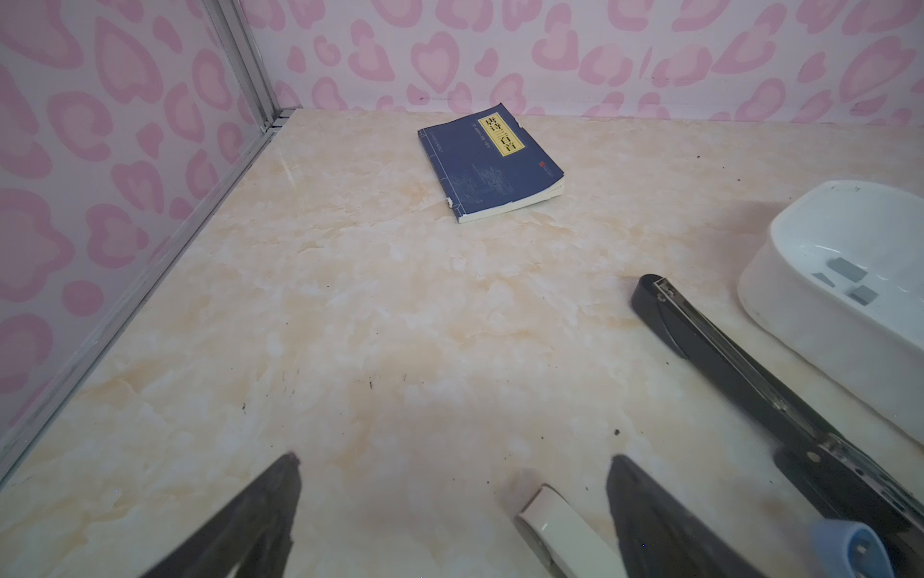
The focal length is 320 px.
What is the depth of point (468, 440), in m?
0.227
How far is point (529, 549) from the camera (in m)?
0.192
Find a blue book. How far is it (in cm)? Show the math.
Position in the image: (498, 173)
Edges: (439, 178), (539, 146)
Size in pixels = sqrt((539 - 439)^2 + (178 - 146)^2) = 105 px
Physical size: about 13.0 cm
Distance from the camera = focal length * physical size / size in pixels = 320 * 13.0 / 105 = 39.6 cm
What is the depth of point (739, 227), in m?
0.346
